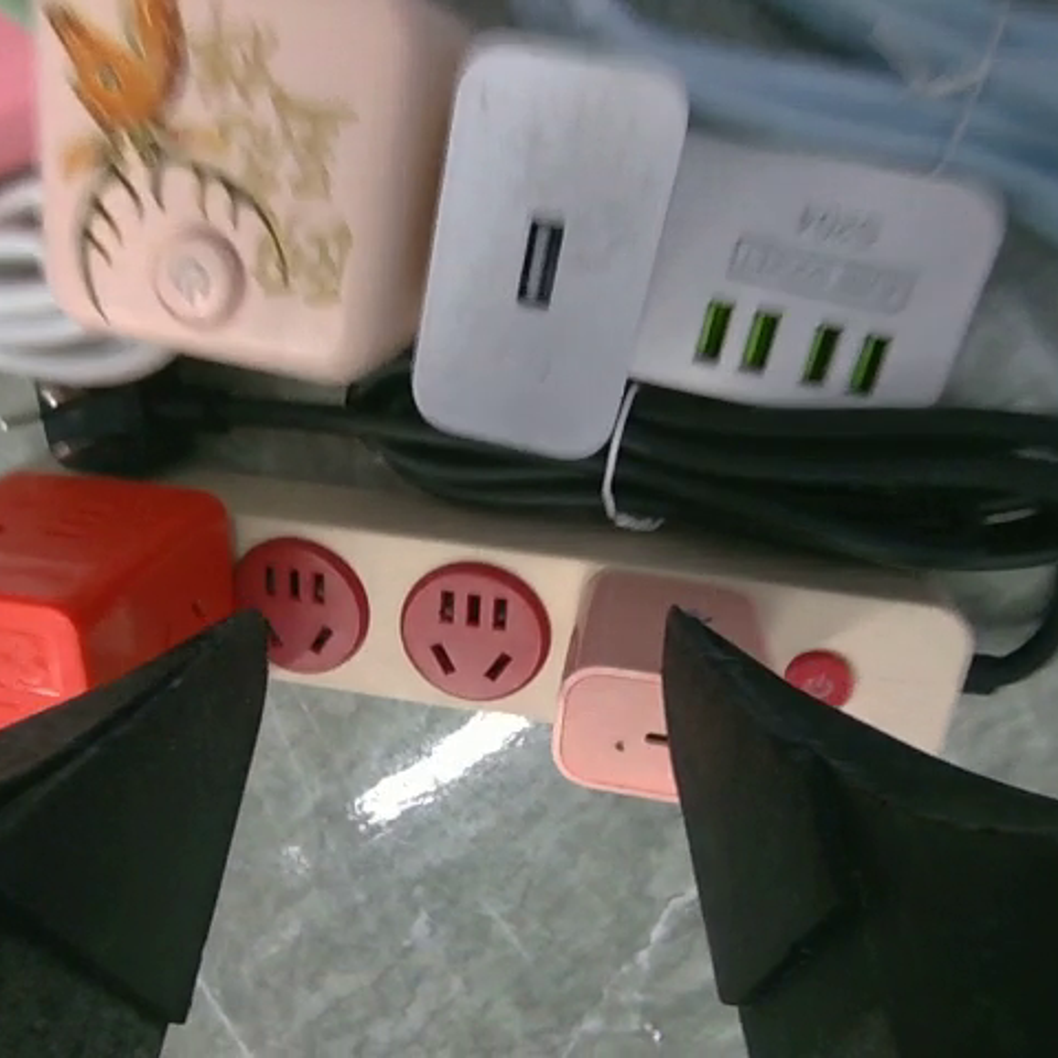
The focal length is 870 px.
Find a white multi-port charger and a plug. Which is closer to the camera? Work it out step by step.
White multi-port charger: pixel (818, 281), depth ≈ 16.9 cm
Plug: pixel (241, 155), depth ≈ 12.0 cm
Compare the depths: 12.0 < 16.9
Answer: plug
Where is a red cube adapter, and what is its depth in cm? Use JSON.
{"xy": [40, 585], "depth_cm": 15.8}
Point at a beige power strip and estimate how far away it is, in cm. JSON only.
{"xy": [902, 644], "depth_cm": 19.3}
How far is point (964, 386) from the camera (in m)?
0.199
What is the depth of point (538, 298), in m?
0.124
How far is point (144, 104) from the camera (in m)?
0.120
